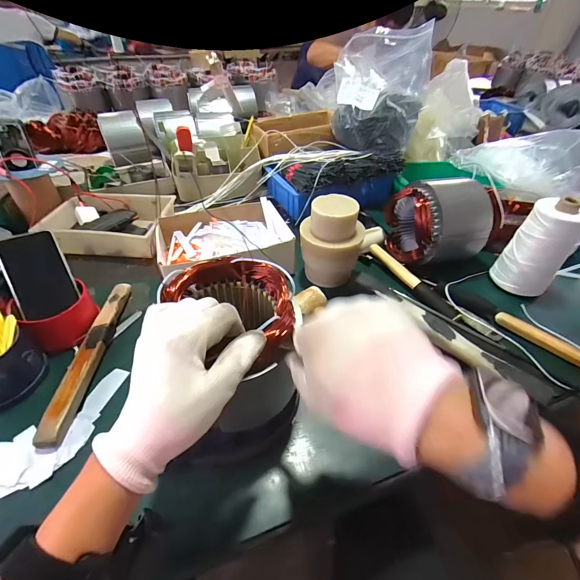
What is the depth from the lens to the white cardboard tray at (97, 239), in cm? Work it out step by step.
Edges: (30, 228), (154, 232)
True size across the view ≈ 27.6 cm
Size in pixels = √((154 − 30)² + (232 − 228)²) = 124 px
Focal length ≈ 310 px
Depth = focal length × true size ÷ size in pixels = 310 × 27.6 ÷ 124 = 69.0 cm
